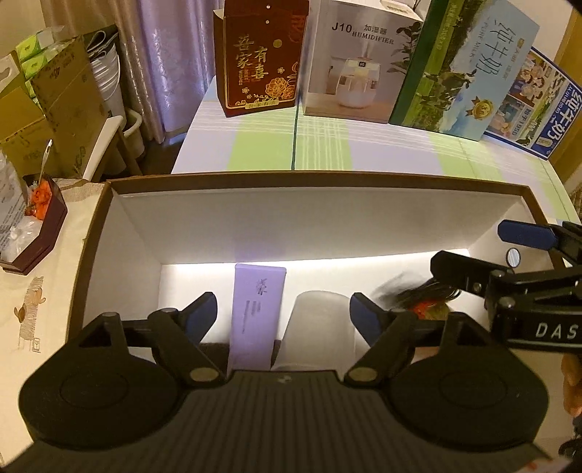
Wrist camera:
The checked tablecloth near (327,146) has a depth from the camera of 34 centimetres.
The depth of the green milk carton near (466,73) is 28 centimetres.
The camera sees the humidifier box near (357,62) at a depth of 29 centimetres.
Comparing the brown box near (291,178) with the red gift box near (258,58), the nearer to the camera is the brown box.
